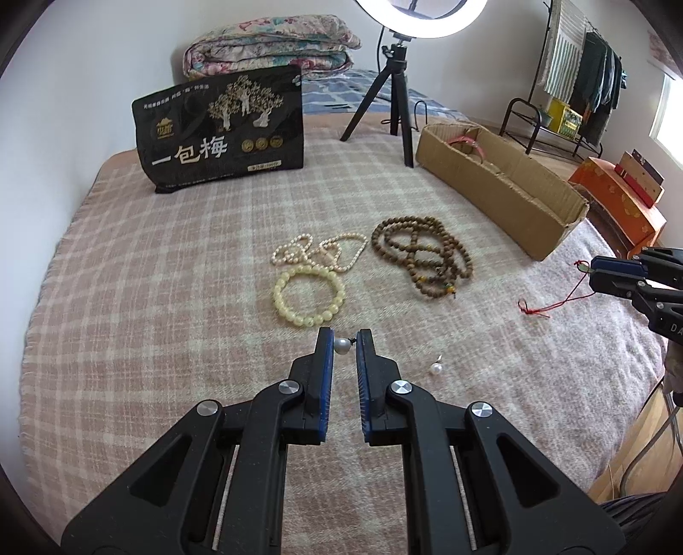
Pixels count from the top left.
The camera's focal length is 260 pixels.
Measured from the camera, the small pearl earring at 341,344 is 13.8cm away.
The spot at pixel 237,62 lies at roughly 74.6cm from the camera.
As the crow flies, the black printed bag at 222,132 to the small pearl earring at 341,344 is 30.8cm.
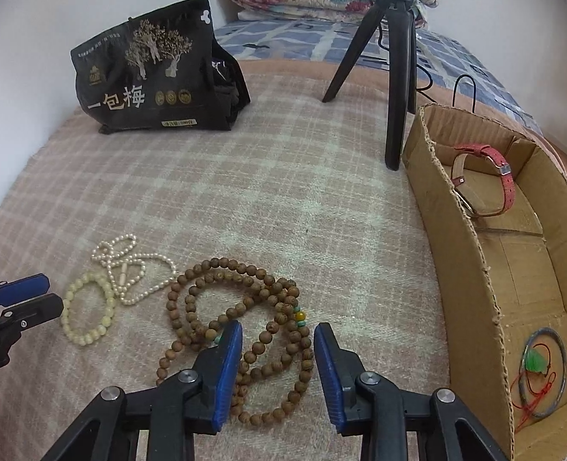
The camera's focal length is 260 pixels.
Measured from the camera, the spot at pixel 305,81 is 32.6cm away.
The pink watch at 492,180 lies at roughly 20.6cm from the camera.
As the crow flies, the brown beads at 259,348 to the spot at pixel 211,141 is 20.5cm.
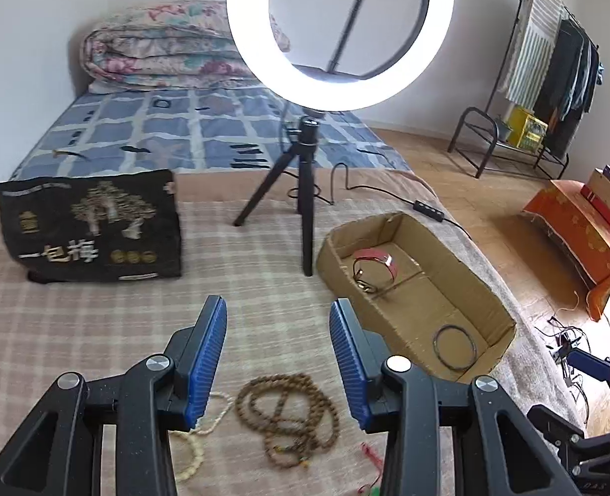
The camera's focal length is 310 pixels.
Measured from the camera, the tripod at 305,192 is 38.0cm away.
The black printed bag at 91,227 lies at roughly 28.2cm from the camera.
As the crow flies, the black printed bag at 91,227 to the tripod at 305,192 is 26.2cm.
